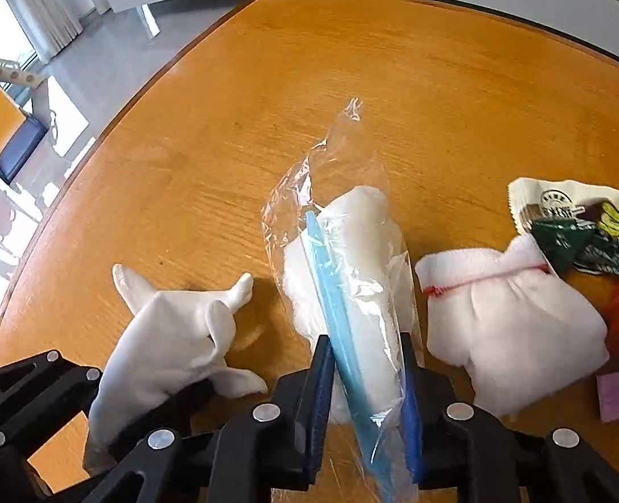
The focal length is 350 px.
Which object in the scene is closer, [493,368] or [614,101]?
[493,368]

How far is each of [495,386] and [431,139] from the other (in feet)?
0.47

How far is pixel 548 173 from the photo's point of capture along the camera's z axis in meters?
0.17

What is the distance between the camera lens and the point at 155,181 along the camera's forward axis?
0.758ft

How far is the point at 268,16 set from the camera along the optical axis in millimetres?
307

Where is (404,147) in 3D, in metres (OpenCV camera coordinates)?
(0.055, -0.062, 0.194)

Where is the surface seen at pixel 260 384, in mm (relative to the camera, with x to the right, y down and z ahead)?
(-23, 60, 150)

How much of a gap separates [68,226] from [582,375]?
35.3 centimetres

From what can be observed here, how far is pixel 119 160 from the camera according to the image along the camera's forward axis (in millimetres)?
257

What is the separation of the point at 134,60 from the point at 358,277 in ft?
8.02

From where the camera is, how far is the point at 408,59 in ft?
0.76

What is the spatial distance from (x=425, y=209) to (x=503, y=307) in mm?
72

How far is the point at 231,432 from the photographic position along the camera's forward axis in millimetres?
71

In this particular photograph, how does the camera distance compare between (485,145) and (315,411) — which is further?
(485,145)

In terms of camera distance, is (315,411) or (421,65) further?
(421,65)

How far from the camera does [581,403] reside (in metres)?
0.11

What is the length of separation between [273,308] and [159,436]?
0.342 feet

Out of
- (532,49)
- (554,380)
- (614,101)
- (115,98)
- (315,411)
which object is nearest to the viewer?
(315,411)

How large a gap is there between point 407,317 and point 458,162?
11.1 centimetres

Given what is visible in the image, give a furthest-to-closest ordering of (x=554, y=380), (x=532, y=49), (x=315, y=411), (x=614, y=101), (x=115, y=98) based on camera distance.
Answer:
1. (x=115, y=98)
2. (x=532, y=49)
3. (x=614, y=101)
4. (x=554, y=380)
5. (x=315, y=411)

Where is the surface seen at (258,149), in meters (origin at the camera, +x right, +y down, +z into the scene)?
(-0.034, -0.065, 0.219)

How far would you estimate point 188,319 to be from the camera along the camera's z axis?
14.0 centimetres

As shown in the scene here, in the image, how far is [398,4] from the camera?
0.27 meters
